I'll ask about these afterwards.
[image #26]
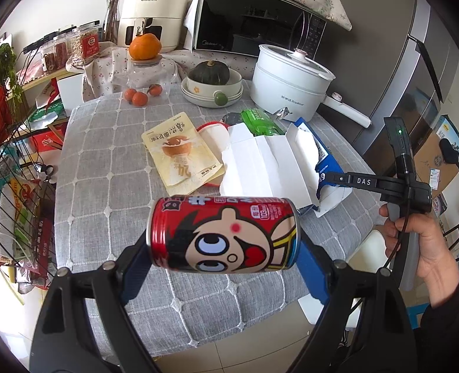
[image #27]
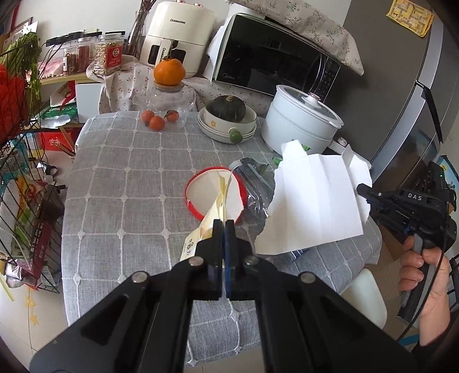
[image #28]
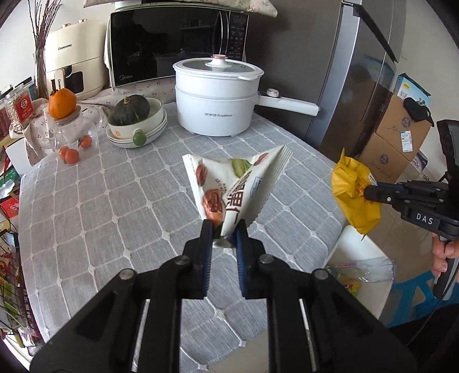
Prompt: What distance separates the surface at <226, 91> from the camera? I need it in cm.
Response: 35.2 cm

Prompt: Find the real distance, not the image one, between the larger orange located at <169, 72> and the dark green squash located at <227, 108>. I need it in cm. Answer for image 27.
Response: 17.7 cm

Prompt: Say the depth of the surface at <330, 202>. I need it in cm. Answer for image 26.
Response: 26.3 cm

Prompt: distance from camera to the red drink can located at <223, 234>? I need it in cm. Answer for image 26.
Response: 8.9 cm

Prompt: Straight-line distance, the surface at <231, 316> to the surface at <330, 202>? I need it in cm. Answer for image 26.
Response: 22.7 cm

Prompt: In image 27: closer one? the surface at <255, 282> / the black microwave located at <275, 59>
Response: the surface at <255, 282>

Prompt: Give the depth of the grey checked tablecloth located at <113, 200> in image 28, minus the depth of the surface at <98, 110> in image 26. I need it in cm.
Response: -5.3 cm

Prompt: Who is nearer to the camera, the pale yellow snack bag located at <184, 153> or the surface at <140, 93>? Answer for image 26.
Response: the pale yellow snack bag located at <184, 153>

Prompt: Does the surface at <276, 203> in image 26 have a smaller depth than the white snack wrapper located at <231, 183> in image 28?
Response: yes

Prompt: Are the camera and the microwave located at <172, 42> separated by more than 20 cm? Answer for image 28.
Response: yes

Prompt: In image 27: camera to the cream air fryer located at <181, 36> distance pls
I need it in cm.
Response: 42.1 cm

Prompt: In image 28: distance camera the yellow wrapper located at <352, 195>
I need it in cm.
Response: 17.0 cm

